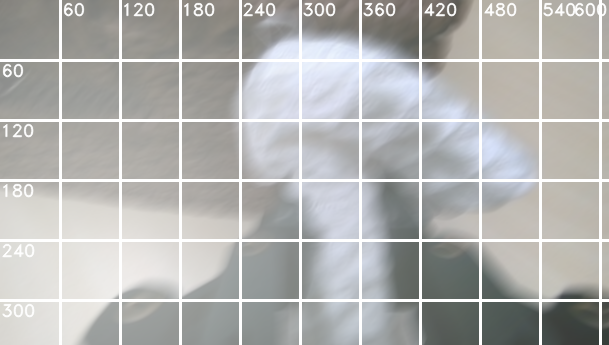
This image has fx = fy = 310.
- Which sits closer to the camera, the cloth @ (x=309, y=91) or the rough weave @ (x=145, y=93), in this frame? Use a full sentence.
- Comparing the cloth @ (x=309, y=91) with the rough weave @ (x=145, y=93), the nearer to the camera is the cloth.
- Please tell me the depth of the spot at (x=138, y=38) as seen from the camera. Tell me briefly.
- The scene depth at the spot at (x=138, y=38) is 7.9 cm.
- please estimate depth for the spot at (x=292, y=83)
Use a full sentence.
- The z-distance from the camera to the spot at (x=292, y=83) is 6.4 cm.
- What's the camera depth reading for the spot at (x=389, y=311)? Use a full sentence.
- By my estimate, the spot at (x=389, y=311) is 6.9 cm from the camera.
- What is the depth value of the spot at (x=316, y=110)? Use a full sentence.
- The picture puts the spot at (x=316, y=110) at a depth of 6.7 cm.
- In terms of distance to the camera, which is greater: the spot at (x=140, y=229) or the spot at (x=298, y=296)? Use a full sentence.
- When the spot at (x=140, y=229) and the spot at (x=298, y=296) are compared by camera distance, the farther is the spot at (x=140, y=229).
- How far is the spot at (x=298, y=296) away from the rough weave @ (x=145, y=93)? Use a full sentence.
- The distance of the spot at (x=298, y=296) from the rough weave @ (x=145, y=93) is about 7.7 cm.
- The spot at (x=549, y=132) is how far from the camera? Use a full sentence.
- The picture puts the spot at (x=549, y=132) at a depth of 20.1 cm.
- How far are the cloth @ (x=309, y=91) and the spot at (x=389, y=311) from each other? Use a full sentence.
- Measured point to point, the cloth @ (x=309, y=91) and the spot at (x=389, y=311) are 5.1 cm apart.
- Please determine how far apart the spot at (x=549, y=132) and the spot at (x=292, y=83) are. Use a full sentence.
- The actual distance between the spot at (x=549, y=132) and the spot at (x=292, y=83) is close to 21.3 cm.
